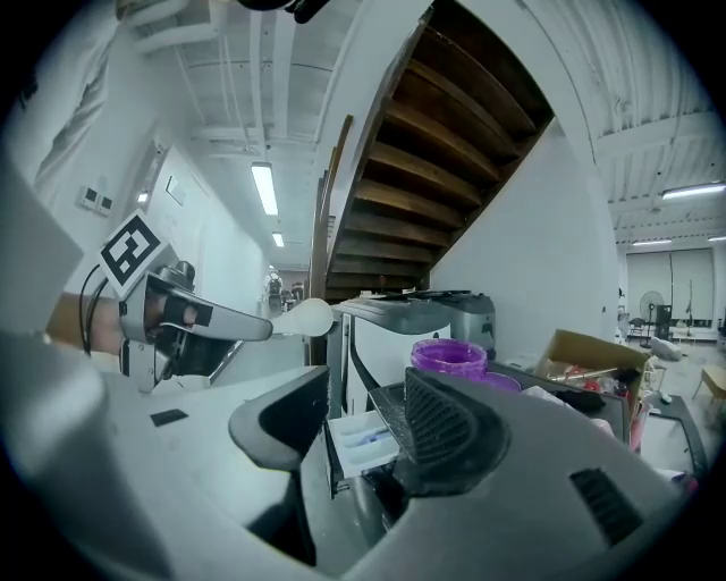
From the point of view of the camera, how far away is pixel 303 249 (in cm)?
443.4

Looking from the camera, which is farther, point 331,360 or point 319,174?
point 319,174

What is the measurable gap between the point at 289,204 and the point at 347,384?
296.7 cm

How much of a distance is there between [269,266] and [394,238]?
4.182 meters

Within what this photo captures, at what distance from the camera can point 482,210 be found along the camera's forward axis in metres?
1.361

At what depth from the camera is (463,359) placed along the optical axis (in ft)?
1.285

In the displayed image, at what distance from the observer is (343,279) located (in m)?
1.973

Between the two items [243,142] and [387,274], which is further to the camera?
[387,274]

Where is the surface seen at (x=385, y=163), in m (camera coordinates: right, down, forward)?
(0.134, -0.773, 0.959)

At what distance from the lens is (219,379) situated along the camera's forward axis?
157.4cm

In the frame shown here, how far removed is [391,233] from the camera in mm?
1479

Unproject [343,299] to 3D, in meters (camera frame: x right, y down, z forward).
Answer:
(-0.256, 0.169, 2.082)

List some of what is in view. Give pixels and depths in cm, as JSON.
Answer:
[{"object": "spoon", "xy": [303, 318], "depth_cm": 20.3}]

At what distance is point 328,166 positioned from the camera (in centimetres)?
154.3

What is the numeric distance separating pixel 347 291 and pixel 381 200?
1188 mm

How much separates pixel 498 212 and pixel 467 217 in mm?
321

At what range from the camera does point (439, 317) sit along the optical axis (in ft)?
2.609

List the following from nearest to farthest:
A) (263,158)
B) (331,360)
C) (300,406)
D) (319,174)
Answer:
(300,406)
(331,360)
(263,158)
(319,174)
